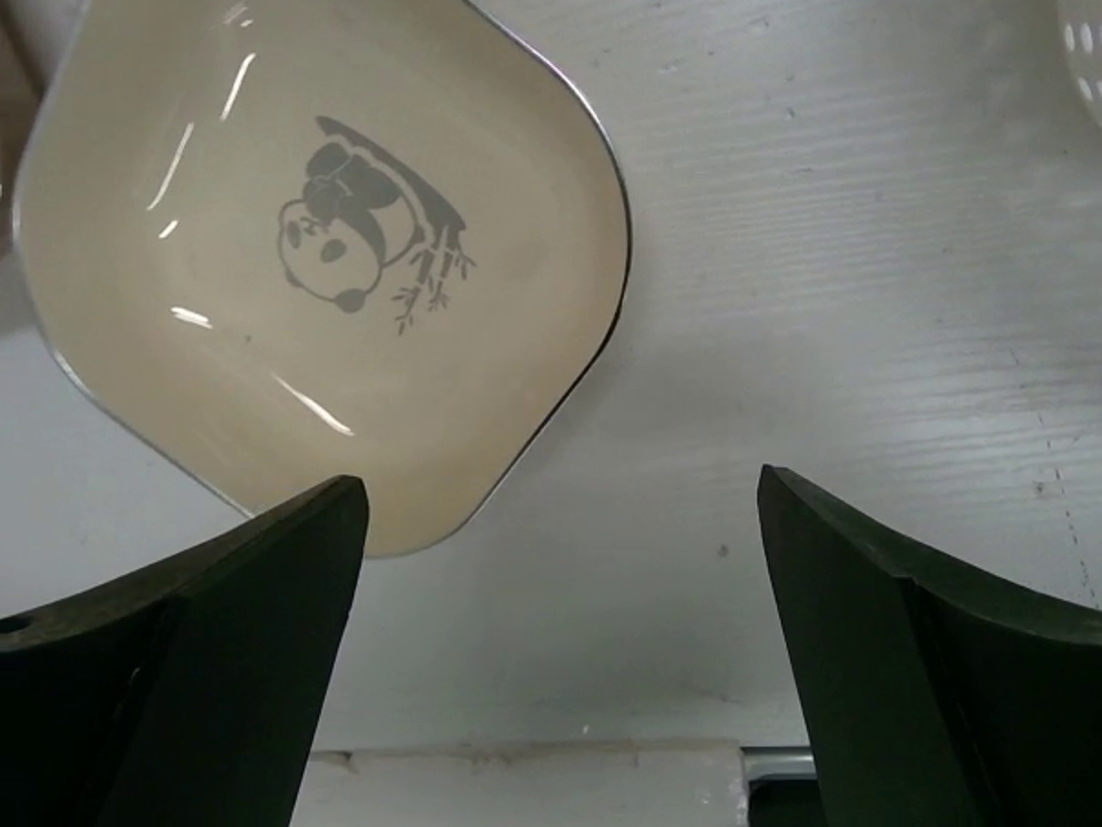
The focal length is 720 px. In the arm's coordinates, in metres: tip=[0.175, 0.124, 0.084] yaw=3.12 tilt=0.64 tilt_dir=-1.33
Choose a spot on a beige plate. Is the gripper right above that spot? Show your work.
Beige plate: pixel (322, 219)
Going straight down, the gripper lands at: (610, 408)
Error right in the picture: about -0.081 m
Error up in the picture: about 0.053 m
Picture right, in the arm's axes = (cos(yaw), sin(yaw)) = (cos(3.12), sin(3.12)) = (-1.000, 0.022)
Picture up, in the arm's axes = (-sin(yaw), cos(yaw)) = (-0.022, -1.000)
Move = error right * picture right + error up * picture up = -0.081 * (-1.000, 0.022) + 0.053 * (-0.022, -1.000) = (0.080, -0.055) m
Target = tip + move = (0.175, 0.124) + (0.080, -0.055) = (0.255, 0.069) m
Length of the move = sqrt(0.080^2 + (-0.055)^2) = 0.097 m
Lined up (within 0.02 m)? 0.097 >= 0.02, so no
